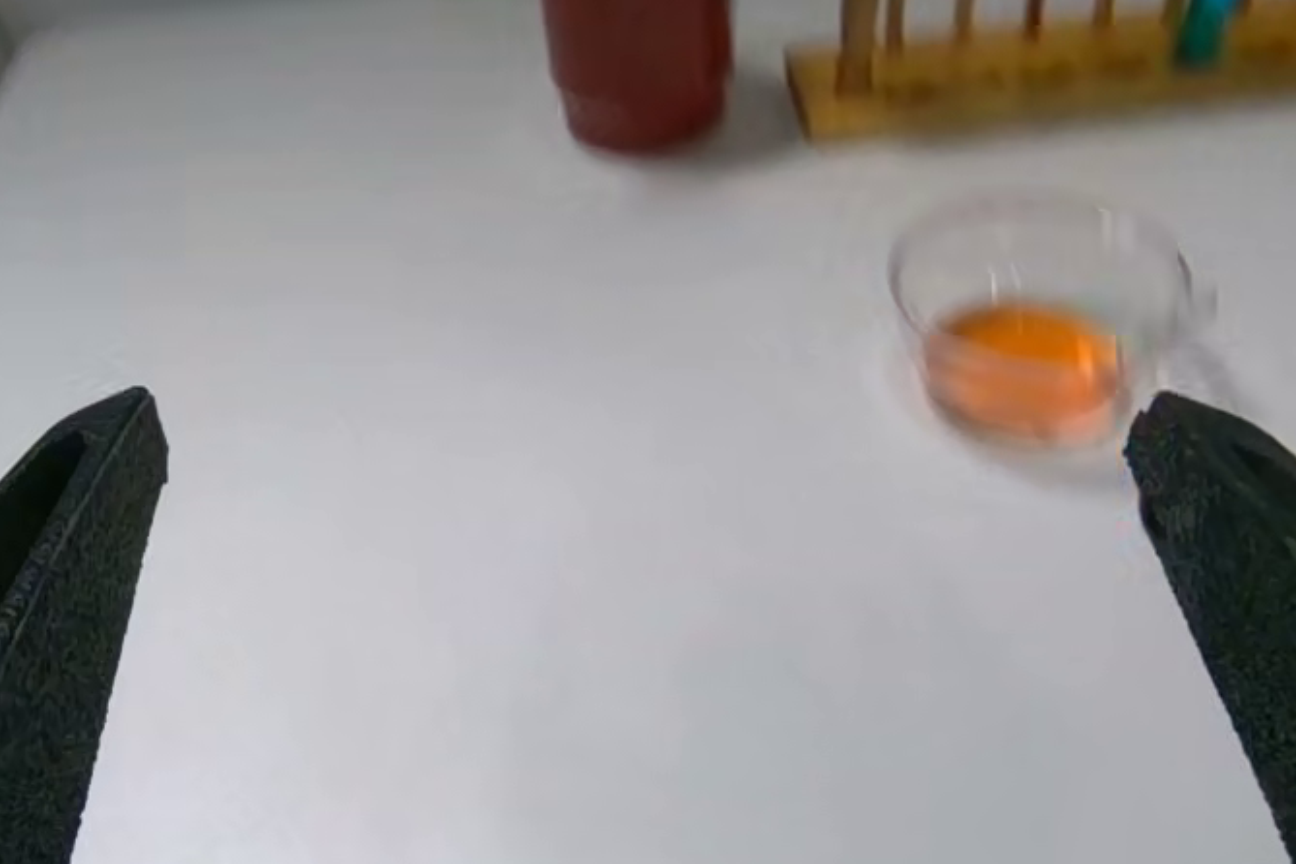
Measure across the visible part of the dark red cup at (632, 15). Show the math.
Actual span ≈ 7.1 cm
Edges: (545, 15), (727, 15)
Span in the image = 727 − 545 = 182 px
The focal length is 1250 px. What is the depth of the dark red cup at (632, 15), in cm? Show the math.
Depth = focal length × actual span ÷ span in the image = 1250 × 7.1 ÷ 182 = 48.8 cm
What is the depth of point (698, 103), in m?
0.51
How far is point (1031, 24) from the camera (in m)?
0.52
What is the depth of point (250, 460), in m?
0.43
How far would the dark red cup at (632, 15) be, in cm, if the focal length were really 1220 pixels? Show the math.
Depth = focal length × actual span ÷ span in the image = 1220 × 7.1 ÷ 182 = 47.6 cm
